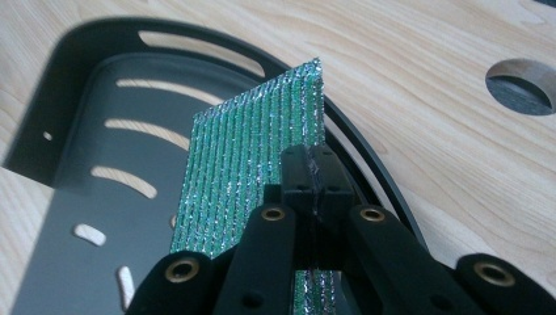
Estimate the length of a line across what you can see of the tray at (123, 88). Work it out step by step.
True span ≈ 19.9 cm
Edges: (20, 290), (192, 25)
Span in pixels = √((192 - 20)² + (290 - 25)²) = 316 px
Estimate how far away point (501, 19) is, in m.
0.223
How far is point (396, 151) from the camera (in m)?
0.183
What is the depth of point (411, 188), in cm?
17.1
